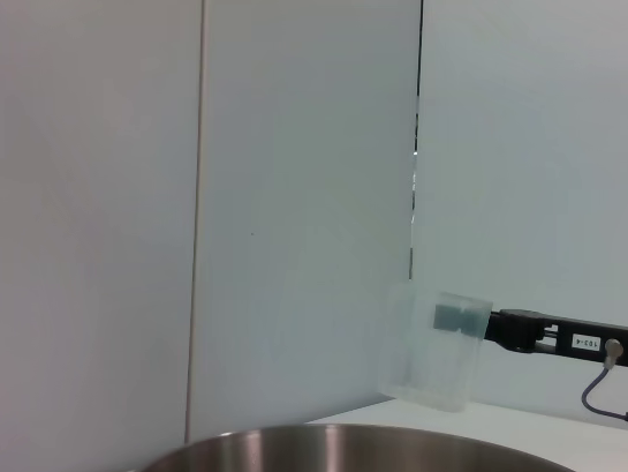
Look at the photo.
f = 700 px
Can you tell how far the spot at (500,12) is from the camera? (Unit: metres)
0.904 m.

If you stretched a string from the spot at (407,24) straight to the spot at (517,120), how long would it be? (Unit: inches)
7.8 in.

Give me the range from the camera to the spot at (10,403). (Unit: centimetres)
52.2 cm.

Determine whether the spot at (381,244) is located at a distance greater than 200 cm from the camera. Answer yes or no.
No.

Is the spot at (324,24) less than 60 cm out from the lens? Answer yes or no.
No.

